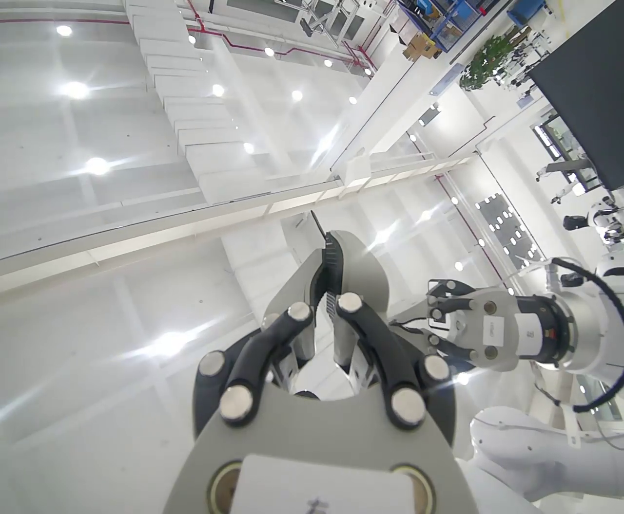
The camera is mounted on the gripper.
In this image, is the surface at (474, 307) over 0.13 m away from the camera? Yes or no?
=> Yes.
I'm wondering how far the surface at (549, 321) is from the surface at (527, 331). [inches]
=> ~0.9 in.
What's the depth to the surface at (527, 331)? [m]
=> ~0.200 m.
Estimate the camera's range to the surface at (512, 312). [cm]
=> ~20.8 cm.
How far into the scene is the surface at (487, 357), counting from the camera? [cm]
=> ~20.3 cm.
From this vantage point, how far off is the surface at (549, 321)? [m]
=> ~0.199 m.
